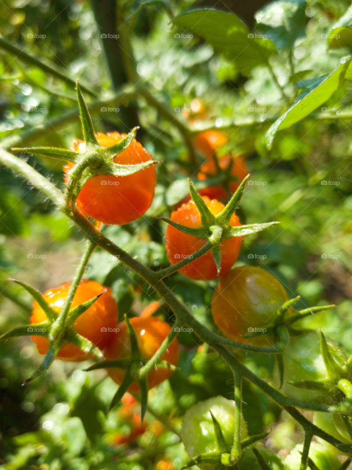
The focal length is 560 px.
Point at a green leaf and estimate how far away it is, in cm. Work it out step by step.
Position in the image: (226, 36)
Edges: (183, 13), (268, 58)
Size in the image = √((268 - 183)² + (58 - 13)²) = 96 px
Physical size ≈ 2.9 cm
Depth = focal length · physical size / size in the image = 560 · 2.9 / 96 = 16.9 cm
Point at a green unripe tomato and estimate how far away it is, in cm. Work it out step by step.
Position in the image: (306, 367)
Edges: (306, 332), (308, 400)
Size in the image = √((308 - 306)² + (400 - 332)²) = 68 px
Physical size ≈ 1.7 cm
Depth = focal length · physical size / size in the image = 560 · 1.7 / 68 = 14.0 cm
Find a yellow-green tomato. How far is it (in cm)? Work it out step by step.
Position in the image: (247, 302)
Edges: (232, 338), (260, 268)
Size in the image = √((260 - 232)² + (338 - 268)²) = 75 px
Physical size ≈ 2.1 cm
Depth = focal length · physical size / size in the image = 560 · 2.1 / 75 = 15.7 cm
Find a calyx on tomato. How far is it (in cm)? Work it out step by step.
Position in the image: (89, 156)
Edges: (13, 151), (157, 161)
Size in the image = √((157 - 13)² + (161 - 151)²) = 144 px
Physical size ≈ 3.2 cm
Depth = focal length · physical size / size in the image = 560 · 3.2 / 144 = 12.4 cm
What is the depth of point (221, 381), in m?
0.17
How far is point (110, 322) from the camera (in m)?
0.16
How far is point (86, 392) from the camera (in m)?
0.20
